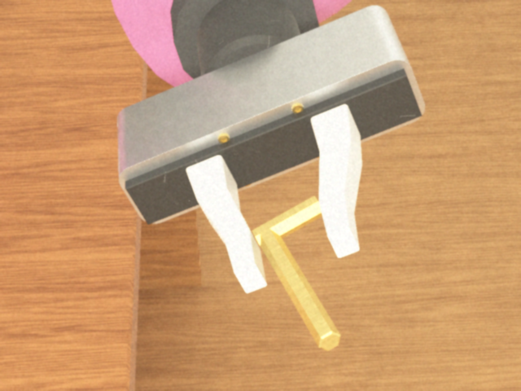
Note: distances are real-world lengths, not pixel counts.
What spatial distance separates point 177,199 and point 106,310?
220 millimetres

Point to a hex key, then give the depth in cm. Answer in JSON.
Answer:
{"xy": [293, 273], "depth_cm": 40.4}

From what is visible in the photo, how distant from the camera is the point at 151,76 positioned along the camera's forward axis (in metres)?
1.339

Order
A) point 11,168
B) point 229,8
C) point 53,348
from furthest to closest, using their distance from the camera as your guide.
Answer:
point 11,168
point 53,348
point 229,8

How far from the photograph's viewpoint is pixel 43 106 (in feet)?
2.685

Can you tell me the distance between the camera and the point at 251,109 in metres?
0.469

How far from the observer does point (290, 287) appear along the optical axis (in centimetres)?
40.0

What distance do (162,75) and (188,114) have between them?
0.134 metres

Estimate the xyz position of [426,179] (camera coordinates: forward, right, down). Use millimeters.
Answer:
(1770, 267, -26)

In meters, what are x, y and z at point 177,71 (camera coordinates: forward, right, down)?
(0.599, -0.045, -0.068)

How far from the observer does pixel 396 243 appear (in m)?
1.672

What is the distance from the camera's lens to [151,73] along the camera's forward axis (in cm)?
133.6

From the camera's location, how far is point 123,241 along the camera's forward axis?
0.720 meters

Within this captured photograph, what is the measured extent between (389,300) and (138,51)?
1034mm

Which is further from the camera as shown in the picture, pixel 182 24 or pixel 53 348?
pixel 53 348

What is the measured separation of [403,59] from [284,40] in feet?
0.220

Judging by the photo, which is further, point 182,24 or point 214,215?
point 182,24

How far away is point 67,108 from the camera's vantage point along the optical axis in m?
0.816
